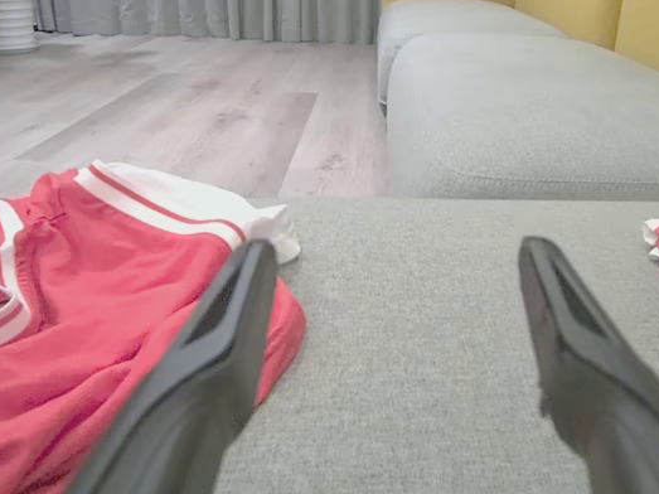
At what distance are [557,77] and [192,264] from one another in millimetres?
894

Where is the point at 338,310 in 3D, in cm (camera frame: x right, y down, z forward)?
(0.6, 3.4, 33.5)

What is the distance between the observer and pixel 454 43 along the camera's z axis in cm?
139.8

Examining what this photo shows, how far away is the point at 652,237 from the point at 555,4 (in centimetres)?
196.0

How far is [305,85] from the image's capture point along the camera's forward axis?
261.0 centimetres

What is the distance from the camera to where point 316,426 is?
26.1cm

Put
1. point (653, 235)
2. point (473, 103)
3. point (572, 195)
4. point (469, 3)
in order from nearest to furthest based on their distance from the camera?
1. point (653, 235)
2. point (572, 195)
3. point (473, 103)
4. point (469, 3)

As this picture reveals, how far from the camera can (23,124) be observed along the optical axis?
2007 mm

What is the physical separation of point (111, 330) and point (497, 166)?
519 millimetres

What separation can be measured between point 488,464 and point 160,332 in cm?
14.2

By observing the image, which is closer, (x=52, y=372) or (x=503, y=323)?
(x=52, y=372)

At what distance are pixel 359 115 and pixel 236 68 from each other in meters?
0.946

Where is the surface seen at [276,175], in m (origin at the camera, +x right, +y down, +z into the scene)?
(-0.135, -0.188, 1.632)

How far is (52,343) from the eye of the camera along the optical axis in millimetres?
284

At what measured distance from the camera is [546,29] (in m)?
1.800

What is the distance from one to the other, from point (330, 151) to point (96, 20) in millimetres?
2620

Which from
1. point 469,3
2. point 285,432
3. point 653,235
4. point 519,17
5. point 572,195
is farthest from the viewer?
point 469,3

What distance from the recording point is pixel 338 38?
3681 millimetres

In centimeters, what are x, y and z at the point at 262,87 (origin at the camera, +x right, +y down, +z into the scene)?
(-27.0, -65.8, 254.3)

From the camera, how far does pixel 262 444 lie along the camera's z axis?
0.255 metres

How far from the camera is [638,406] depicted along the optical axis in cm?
7.0

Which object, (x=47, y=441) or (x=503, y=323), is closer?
(x=47, y=441)

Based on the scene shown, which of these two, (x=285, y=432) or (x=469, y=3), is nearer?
(x=285, y=432)
